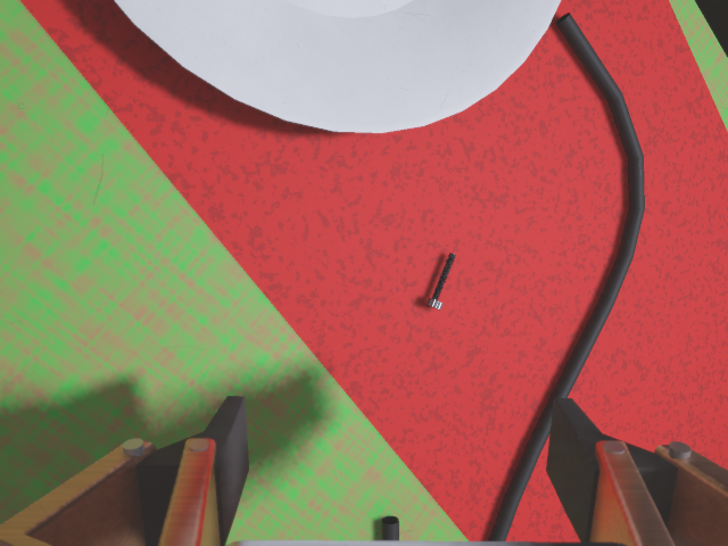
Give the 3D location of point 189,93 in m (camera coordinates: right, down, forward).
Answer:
(-0.056, -0.057, 0.195)

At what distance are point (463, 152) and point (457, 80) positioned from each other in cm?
3.2

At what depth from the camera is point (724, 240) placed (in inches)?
12.00

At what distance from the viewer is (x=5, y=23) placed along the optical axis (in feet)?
0.568

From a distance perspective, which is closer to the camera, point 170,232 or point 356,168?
point 170,232

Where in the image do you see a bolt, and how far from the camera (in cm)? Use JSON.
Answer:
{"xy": [440, 283], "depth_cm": 23.4}

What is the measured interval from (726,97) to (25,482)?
336 millimetres

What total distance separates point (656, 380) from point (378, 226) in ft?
0.546

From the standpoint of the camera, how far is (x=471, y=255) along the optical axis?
244mm

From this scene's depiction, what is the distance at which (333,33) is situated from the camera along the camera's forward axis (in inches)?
8.09

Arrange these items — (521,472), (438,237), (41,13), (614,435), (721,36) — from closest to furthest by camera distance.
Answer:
(41,13) < (438,237) < (521,472) < (614,435) < (721,36)

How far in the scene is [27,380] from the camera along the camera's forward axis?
18.3cm

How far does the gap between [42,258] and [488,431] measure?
0.179m

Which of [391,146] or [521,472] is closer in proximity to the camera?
[391,146]

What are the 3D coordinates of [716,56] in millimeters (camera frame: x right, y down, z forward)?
(168, -104, 292)

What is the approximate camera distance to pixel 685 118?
0.940ft

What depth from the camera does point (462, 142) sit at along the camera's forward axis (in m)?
0.238

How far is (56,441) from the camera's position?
18.8 centimetres
